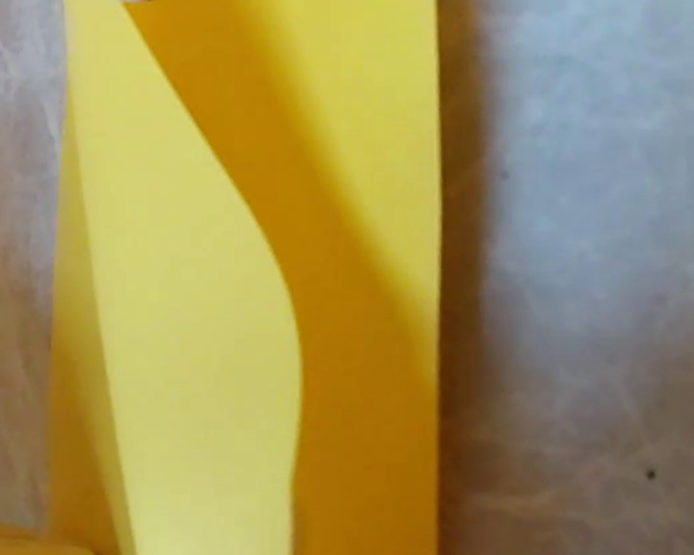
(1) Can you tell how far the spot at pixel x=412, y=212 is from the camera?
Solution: Depth: 10.0 centimetres.
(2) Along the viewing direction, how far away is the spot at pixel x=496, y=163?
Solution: 9.4 centimetres from the camera.
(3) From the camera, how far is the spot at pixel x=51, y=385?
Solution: Approximately 15.9 centimetres.
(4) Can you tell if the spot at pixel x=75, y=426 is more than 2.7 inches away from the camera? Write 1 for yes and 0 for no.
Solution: 1
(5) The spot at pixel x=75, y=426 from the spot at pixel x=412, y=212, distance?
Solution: Looks like 8.3 centimetres.
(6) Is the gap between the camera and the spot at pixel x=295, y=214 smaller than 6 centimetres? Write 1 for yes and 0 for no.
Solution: 0
